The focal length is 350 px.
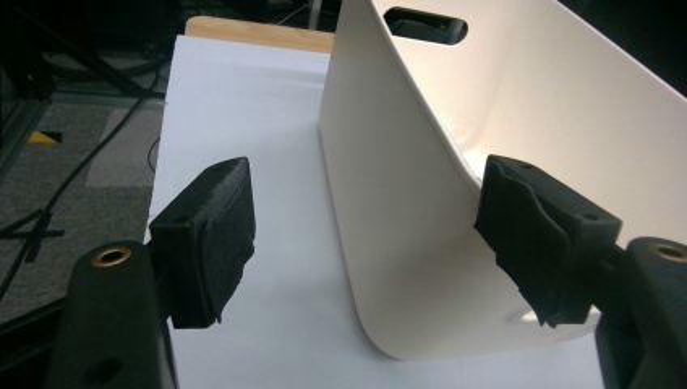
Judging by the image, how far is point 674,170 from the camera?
20.5cm

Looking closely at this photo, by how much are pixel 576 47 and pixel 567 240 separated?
0.262 metres

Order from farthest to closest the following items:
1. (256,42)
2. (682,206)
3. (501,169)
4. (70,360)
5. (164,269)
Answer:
(256,42) → (682,206) → (501,169) → (164,269) → (70,360)

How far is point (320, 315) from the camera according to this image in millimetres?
221

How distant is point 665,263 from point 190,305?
95 mm

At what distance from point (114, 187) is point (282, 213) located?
930 mm

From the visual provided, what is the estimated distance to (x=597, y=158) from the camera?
0.249 metres

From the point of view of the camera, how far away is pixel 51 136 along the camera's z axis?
1.035m

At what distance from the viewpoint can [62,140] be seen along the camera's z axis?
103.6 cm

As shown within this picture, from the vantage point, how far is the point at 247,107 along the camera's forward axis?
0.335m

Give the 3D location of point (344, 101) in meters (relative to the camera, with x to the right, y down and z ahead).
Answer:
(0.001, -0.066, 0.248)

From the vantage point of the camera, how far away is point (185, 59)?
14.26 inches

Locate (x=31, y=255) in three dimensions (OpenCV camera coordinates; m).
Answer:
(-0.723, 0.140, 0.809)

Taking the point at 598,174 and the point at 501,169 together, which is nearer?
the point at 501,169

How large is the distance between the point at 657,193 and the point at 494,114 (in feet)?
0.525

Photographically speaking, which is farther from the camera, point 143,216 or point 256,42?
point 143,216

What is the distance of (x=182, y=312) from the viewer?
78mm

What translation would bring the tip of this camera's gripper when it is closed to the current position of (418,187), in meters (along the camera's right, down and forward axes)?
(0.021, -0.005, 0.034)

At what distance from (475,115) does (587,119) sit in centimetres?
11.9

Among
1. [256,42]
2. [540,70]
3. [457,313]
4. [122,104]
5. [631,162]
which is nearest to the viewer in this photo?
[457,313]

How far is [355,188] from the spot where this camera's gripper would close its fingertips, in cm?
11.6

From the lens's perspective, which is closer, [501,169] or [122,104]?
[501,169]

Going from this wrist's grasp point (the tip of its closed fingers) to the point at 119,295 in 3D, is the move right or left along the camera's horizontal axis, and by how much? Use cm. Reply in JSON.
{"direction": "left", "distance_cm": 4.9}

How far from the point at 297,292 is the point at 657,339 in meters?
0.194

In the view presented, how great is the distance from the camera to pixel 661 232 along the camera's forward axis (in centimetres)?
21.0

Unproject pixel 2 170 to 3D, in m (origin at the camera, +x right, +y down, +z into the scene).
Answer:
(-0.900, -0.063, 0.922)

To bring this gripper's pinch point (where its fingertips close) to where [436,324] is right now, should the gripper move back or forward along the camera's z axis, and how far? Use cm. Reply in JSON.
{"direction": "forward", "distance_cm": 5.1}
